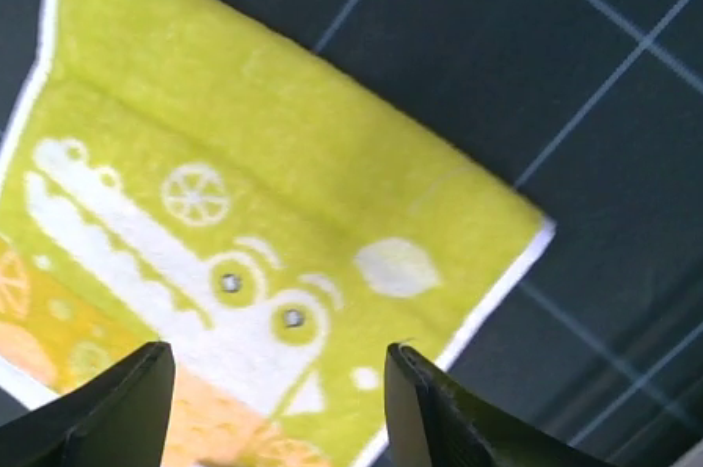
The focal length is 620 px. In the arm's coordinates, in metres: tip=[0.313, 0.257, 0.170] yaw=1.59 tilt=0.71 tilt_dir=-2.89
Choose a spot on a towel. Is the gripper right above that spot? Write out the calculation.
Towel: pixel (198, 190)
Going straight down, the gripper lands at: (342, 263)
Gap right in the image ≈ -0.069 m
Gap up in the image ≈ 0.032 m
Image right, in the arm's axes = (cos(yaw), sin(yaw)) = (cos(1.59), sin(1.59)) = (-0.019, 1.000)
Image up, in the arm's axes = (-sin(yaw), cos(yaw)) = (-1.000, -0.019)
Move = gap right · image right + gap up · image up = -0.069 · (-0.019, 1.000) + 0.032 · (-1.000, -0.019) = (-0.031, -0.070) m
Goal = tip + move = (0.313, 0.257) + (-0.031, -0.070) = (0.282, 0.187) m
Distance to move = √((-0.031)² + (-0.070)²) = 0.077 m
Lined up (within 0.02 m)? 0.077 ≥ 0.02, so no
